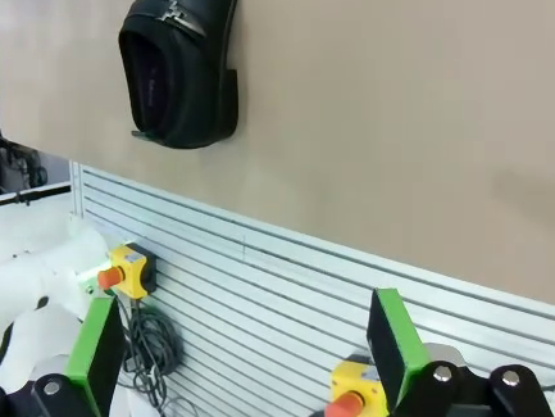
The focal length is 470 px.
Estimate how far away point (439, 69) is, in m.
0.328
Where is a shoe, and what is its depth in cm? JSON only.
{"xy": [174, 36], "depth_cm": 40.2}
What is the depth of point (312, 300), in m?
0.625
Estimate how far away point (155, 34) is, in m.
0.403
